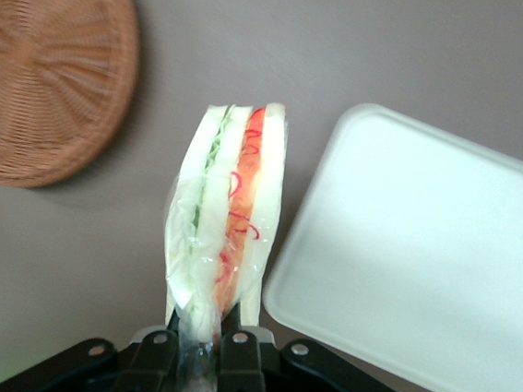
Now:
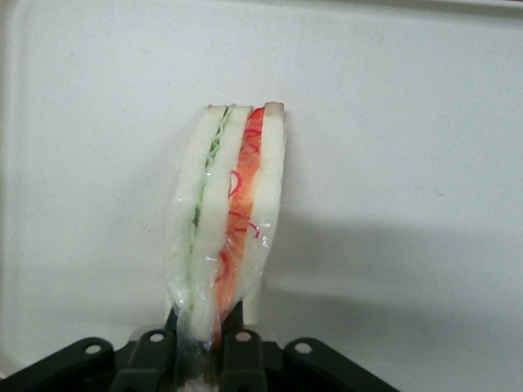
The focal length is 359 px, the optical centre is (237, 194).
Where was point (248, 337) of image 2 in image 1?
on the gripper
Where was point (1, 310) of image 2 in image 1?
[279, 278]
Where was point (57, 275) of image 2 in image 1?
[319, 270]
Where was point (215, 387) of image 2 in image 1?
moved
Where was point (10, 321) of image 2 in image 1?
[281, 286]
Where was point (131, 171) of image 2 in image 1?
[384, 228]
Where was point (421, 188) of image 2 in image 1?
out of view
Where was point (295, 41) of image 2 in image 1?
[505, 190]
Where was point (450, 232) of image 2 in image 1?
out of view
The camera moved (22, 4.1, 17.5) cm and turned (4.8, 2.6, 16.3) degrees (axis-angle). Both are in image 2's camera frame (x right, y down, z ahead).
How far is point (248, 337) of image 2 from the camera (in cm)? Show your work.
In image 1: it moves with the camera, so can't triangulate
Estimated depth ≈ 11.7 cm
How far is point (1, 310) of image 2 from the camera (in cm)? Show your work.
In image 1: (279, 278)
Lens distortion: small
With the camera's turn undone = (279, 278) rotated by (-4.8, -2.6, -16.3) degrees = (290, 296)
Shift in x = 290 − 1 = 289 px
Pixels from centre = 290 − 237 = 53 px
Depth = (focal length × move right − pixels from centre × move ahead) / shift = (359 × 22 − 53 × 17.5) / 289 = (7898 − 927.5) / 289 = 6970.5 / 289 = 24.1 cm
